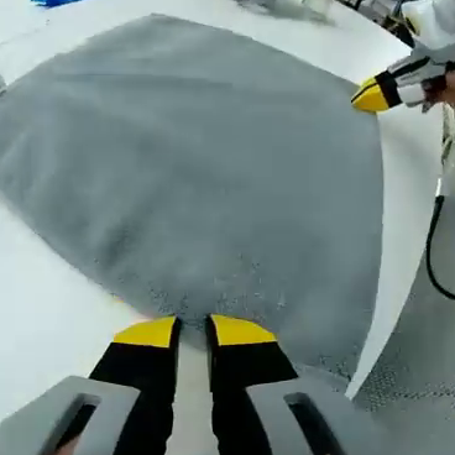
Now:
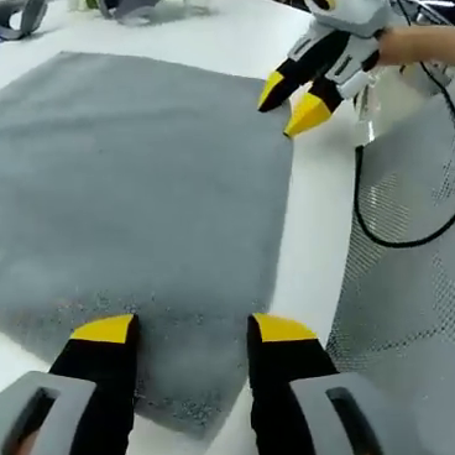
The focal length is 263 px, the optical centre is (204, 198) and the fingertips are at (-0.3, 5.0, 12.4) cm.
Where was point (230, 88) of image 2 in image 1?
[328, 84]
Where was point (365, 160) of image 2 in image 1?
[441, 211]
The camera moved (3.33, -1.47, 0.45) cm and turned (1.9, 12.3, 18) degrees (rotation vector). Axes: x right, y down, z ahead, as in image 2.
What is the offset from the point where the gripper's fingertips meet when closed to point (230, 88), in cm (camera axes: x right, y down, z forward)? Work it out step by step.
Match in image 1: (328, 84)
Lens distortion: too large to triangulate
Depth by eye: about 30.2 cm
Right of the camera: about 3.2 cm
Down from the camera: about -13.6 cm
From the fingertips = (right, down, depth) - fingertips = (3.2, -13.6, 30.2) - (-0.3, 5.0, 12.4) = (3.5, -18.6, 17.8) cm
Would closing now pinch that exact spot? no
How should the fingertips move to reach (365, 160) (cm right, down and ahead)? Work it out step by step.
Match in image 1: (441, 211)
Lens distortion: too large to triangulate
Depth by eye: about 24.1 cm
Right of the camera: about 17.3 cm
Down from the camera: about -4.1 cm
From the fingertips = (right, down, depth) - fingertips = (17.3, -4.1, 24.1) - (-0.3, 5.0, 12.4) = (17.6, -9.1, 11.7) cm
Would closing now pinch that exact spot? no
